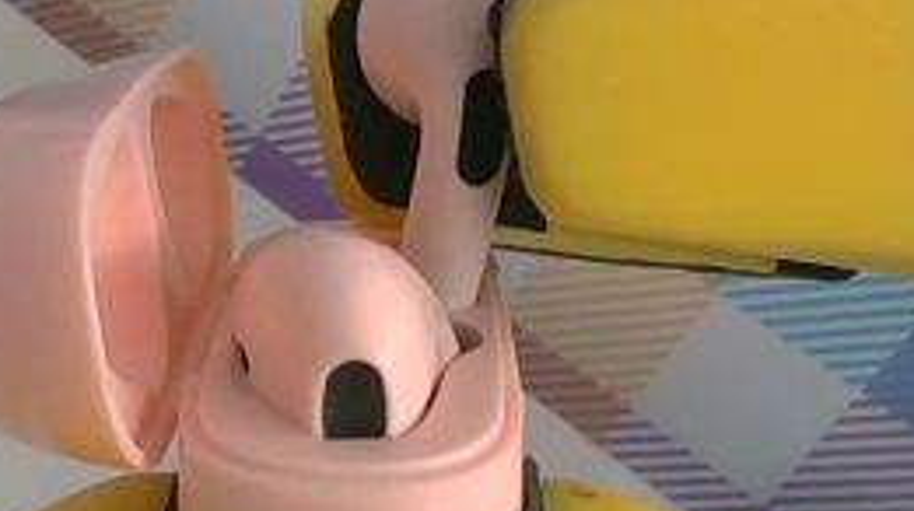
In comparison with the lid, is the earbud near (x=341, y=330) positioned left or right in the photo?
right
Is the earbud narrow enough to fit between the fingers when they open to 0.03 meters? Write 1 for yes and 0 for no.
1
